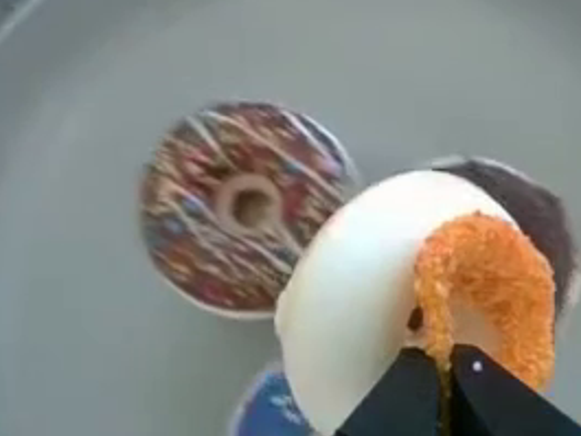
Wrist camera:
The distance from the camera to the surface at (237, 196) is 154 millimeters.
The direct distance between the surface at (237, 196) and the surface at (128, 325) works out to 40 millimeters.
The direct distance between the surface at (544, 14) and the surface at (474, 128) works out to 32 millimeters.
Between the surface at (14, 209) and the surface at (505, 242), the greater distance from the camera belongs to the surface at (14, 209).
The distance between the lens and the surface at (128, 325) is 164 millimeters.
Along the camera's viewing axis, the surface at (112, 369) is 163 millimeters out.
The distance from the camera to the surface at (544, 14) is 169 millimeters.
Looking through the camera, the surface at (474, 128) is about 170 millimeters away.
